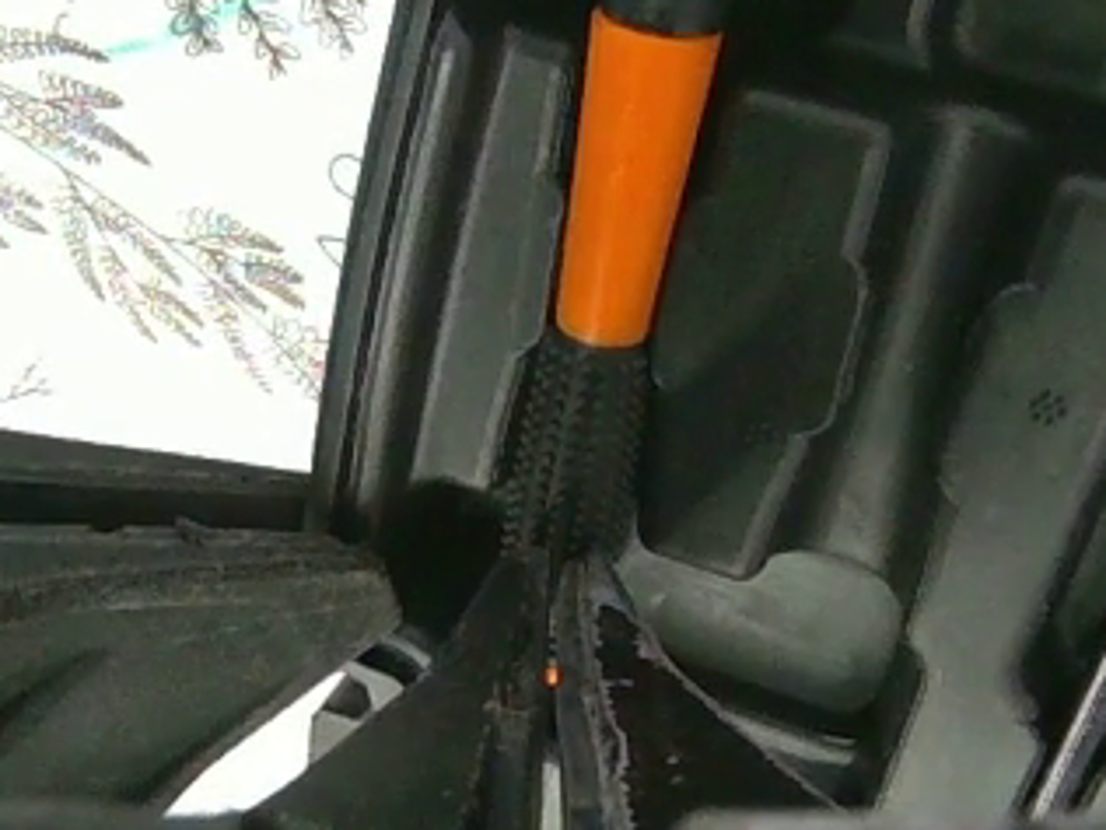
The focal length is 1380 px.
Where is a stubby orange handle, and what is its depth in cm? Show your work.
Pixel: (645, 82)
Endpoints: (575, 174), (681, 196)
Span in the image = √((681 - 575)² + (196 - 174)²) = 108 px
Actual span ≈ 1.0 cm
Depth = focal length × actual span / span in the image = 1380 × 1.0 / 108 = 12.8 cm
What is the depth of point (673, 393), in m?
0.138
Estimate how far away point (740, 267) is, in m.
0.130
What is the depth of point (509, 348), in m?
0.142
